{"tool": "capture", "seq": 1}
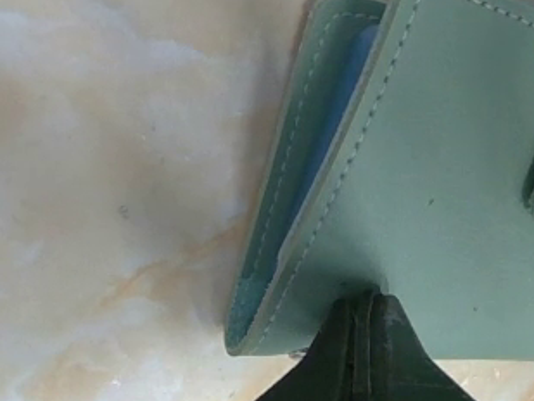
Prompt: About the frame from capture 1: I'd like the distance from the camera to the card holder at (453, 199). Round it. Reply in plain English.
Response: The card holder at (453, 199) sits 0.14 metres from the camera.

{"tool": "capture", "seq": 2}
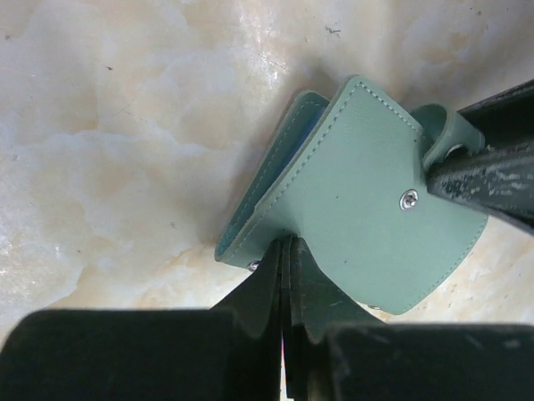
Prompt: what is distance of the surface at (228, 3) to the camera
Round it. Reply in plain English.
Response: The distance between the camera and the surface at (228, 3) comes out to 0.12 metres.

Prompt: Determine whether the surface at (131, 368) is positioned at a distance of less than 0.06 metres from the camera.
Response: Yes

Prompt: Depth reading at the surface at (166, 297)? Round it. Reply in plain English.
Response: From the viewpoint of this photo, the surface at (166, 297) is 0.16 metres away.

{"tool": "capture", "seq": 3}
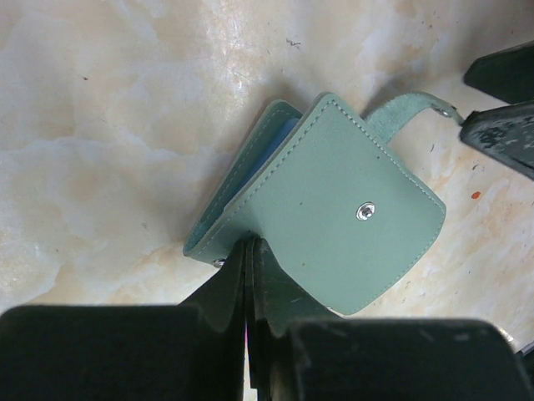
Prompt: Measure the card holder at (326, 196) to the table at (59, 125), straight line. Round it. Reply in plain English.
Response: The estimated distance from the table at (59, 125) to the card holder at (326, 196) is 0.10 metres.

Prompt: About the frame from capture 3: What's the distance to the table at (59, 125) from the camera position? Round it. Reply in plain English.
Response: The table at (59, 125) has a depth from the camera of 0.11 metres.

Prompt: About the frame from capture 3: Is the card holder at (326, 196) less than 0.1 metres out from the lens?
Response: No

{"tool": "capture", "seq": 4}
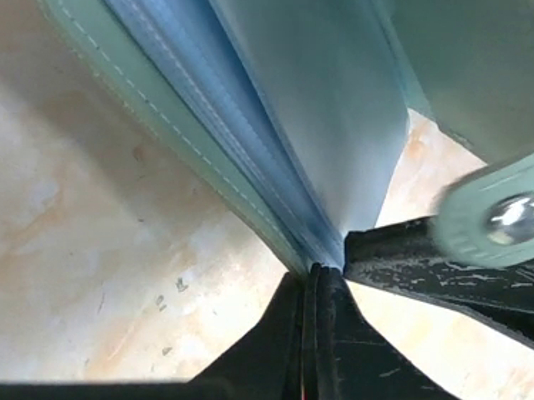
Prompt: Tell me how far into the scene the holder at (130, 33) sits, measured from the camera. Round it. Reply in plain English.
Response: The estimated depth of the holder at (130, 33) from the camera is 0.10 metres.

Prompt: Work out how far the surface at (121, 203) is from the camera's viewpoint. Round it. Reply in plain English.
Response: In camera coordinates, the surface at (121, 203) has a depth of 0.15 metres.

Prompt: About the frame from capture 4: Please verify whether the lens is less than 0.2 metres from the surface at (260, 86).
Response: Yes

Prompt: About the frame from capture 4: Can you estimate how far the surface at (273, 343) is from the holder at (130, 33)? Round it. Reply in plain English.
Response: A straight line from the holder at (130, 33) to the surface at (273, 343) would be 0.05 metres long.

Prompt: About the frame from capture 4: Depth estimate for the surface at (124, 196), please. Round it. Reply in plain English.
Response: The z-distance from the camera to the surface at (124, 196) is 0.15 metres.

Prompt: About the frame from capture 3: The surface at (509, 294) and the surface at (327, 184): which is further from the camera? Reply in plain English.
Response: Out of the surface at (509, 294) and the surface at (327, 184), the one further from the camera is the surface at (509, 294).

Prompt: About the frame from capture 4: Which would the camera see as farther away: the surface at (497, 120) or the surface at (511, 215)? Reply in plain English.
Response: From the camera's viewpoint, the farther of the surface at (497, 120) and the surface at (511, 215) is the surface at (497, 120).

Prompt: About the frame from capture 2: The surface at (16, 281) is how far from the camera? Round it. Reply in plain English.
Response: The surface at (16, 281) lies at roughly 0.13 metres from the camera.

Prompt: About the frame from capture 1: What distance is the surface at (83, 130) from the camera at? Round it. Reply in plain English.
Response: The surface at (83, 130) is at a depth of 0.13 metres.

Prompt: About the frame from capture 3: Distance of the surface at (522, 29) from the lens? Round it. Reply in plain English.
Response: Seen from the camera, the surface at (522, 29) lies at a depth of 0.18 metres.

